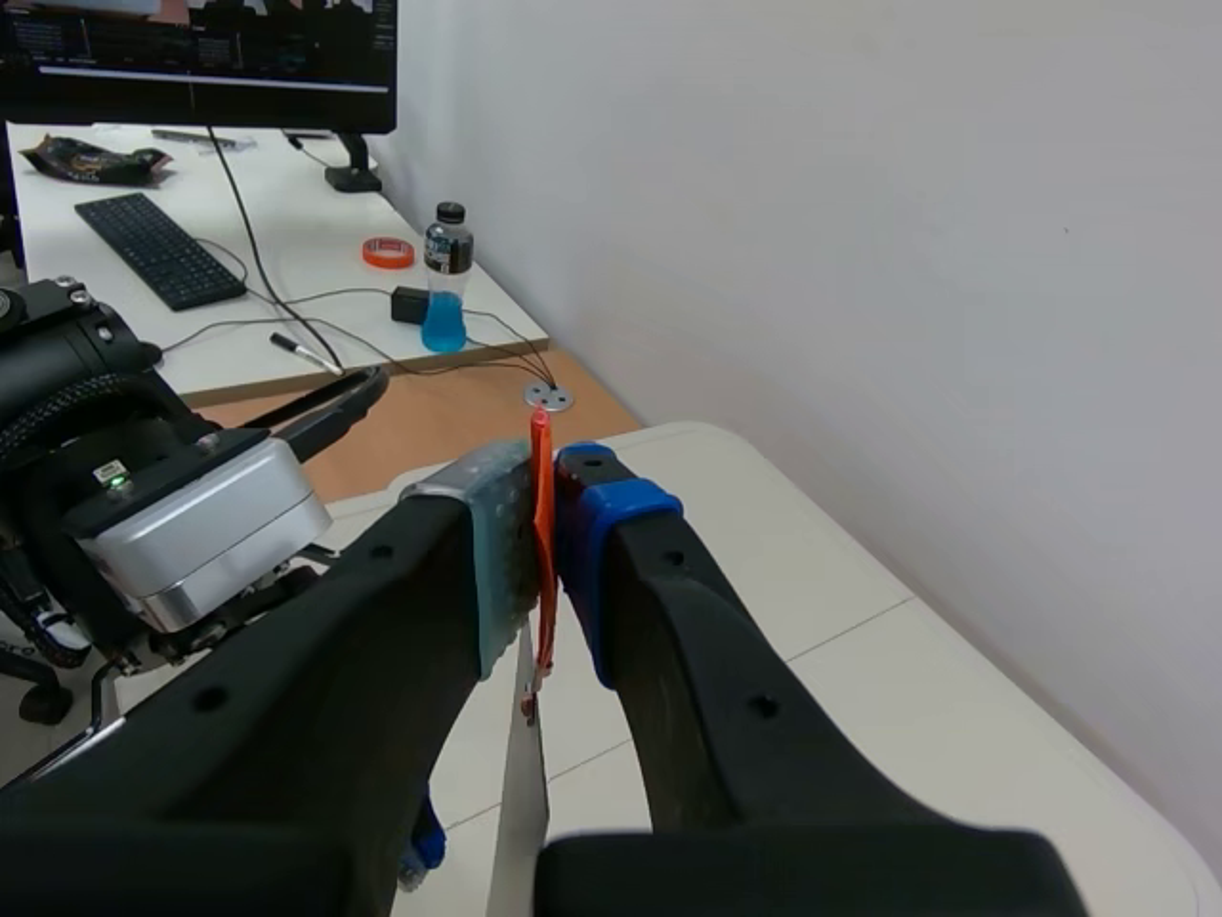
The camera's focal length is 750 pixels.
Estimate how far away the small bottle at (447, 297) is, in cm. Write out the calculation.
Actual span ≈ 22.4 cm
Edges: (446, 352), (449, 203)
Span in the image = √((449 − 446)² + (352 − 203)²) = 149 px
Depth = focal length × actual span ÷ span in the image = 750 × 22.4 ÷ 149 = 112.8 cm
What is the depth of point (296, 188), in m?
1.506
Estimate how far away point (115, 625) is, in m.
0.220
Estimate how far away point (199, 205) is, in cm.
136.5
